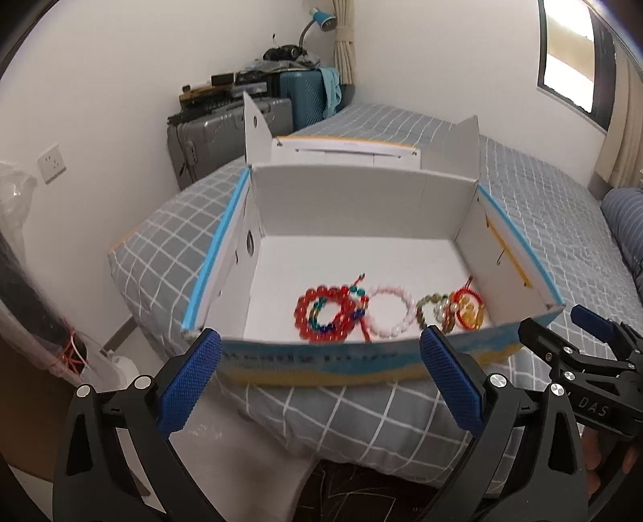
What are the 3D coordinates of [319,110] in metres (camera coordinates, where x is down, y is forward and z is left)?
(-0.695, 0.962, 0.000)

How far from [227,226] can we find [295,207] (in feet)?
0.462

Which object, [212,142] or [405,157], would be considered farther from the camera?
[212,142]

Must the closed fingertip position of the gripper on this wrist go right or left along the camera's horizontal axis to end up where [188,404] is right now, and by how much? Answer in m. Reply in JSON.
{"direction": "left", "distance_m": 0.049}

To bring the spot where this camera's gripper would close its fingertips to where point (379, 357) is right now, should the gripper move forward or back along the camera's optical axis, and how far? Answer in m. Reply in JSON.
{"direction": "forward", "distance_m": 0.034}

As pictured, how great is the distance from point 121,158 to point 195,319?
31.88 inches

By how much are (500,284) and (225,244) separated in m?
0.329

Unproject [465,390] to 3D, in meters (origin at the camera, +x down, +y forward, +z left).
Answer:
(0.043, 0.065, -0.050)

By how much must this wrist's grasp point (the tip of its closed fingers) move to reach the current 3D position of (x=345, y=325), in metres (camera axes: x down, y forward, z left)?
(0.032, 0.134, -0.028)

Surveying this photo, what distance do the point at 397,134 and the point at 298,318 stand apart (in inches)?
36.13

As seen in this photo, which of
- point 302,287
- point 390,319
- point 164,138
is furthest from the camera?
point 164,138

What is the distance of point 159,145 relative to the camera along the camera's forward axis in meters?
0.675

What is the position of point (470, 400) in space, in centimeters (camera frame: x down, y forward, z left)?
(4.5, 6.0, -4.9)

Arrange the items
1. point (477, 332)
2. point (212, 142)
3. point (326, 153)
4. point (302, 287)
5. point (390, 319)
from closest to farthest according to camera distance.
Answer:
point (477, 332) → point (390, 319) → point (302, 287) → point (326, 153) → point (212, 142)

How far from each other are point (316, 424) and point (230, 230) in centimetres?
21.2

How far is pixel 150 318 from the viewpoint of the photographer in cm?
31.2

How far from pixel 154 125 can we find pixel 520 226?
1157 mm

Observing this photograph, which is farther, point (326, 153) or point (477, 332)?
point (326, 153)

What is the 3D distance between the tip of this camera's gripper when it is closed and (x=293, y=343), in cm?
2.3

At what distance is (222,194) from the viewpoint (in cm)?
45.7

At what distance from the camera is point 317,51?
934 mm

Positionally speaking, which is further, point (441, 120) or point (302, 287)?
point (441, 120)

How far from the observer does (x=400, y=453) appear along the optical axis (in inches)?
7.27

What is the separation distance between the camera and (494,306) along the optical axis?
0.272 m

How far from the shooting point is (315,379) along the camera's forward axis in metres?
0.204

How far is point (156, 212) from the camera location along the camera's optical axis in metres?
0.440

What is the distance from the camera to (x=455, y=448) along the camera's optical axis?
172mm
